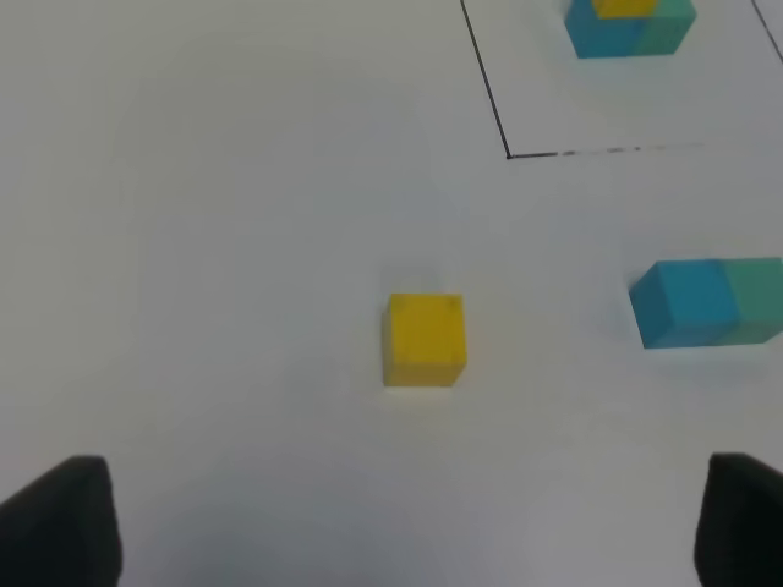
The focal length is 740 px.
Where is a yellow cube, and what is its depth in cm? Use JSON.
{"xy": [425, 354], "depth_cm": 38.9}
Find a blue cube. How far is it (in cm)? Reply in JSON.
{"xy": [596, 37], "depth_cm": 54.1}
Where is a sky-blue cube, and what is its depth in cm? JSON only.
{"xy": [683, 305], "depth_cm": 42.6}
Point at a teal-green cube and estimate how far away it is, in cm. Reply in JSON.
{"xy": [754, 278], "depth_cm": 43.9}
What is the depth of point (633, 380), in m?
0.442
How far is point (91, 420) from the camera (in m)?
0.394
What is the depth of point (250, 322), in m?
0.429
